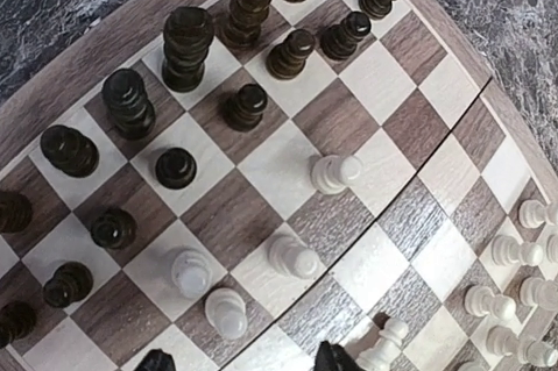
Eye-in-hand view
> Estimate the distance between the fingertips and the board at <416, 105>.
14.1 centimeters
> What horizontal-and-vertical displacement aligns the gripper with the white pawn at <336, 172>?
right 3.3 centimeters and up 2.2 centimeters
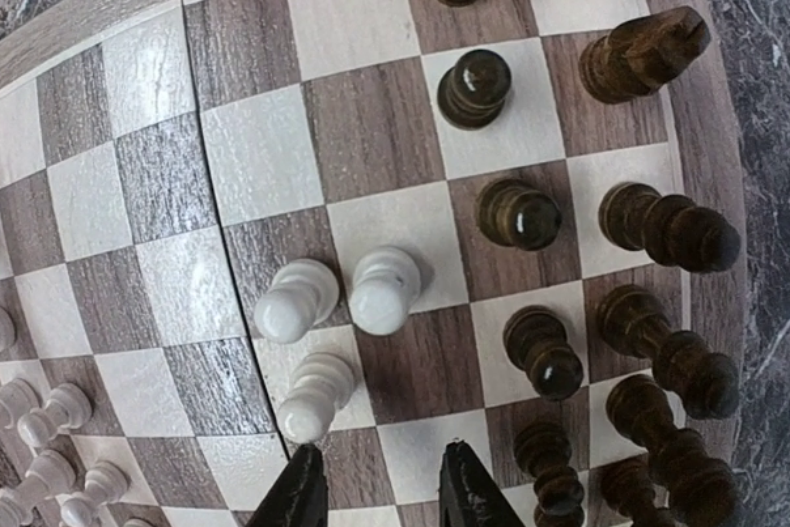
> Estimate the distance between the fingertips and the checkered wooden board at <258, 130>.
8.5 centimeters
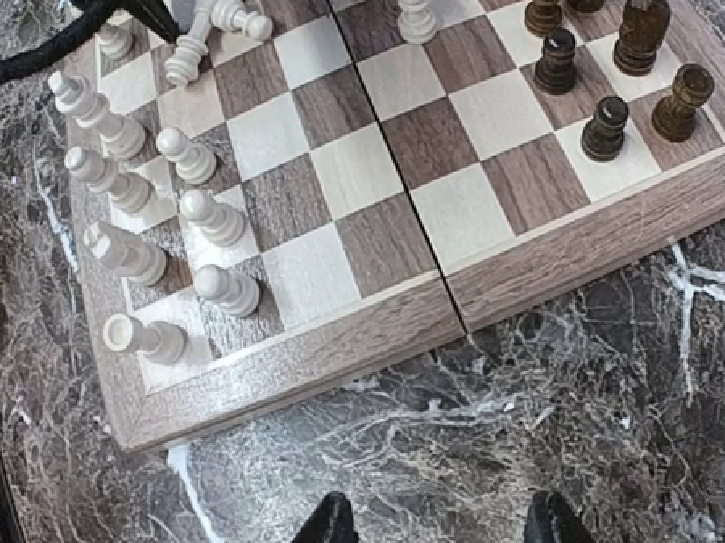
> Estimate the distance between the fingertips and the board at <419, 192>.
12.3 centimeters
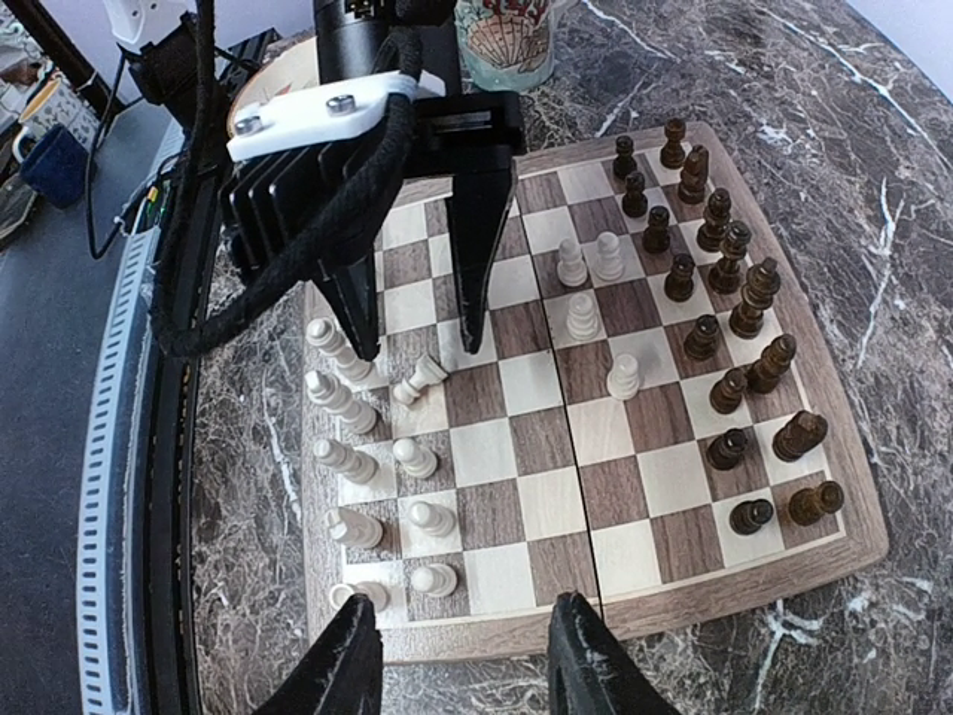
> Estimate the distance between the fingertips and the white pawn at <325, 391>.
14.6 centimeters
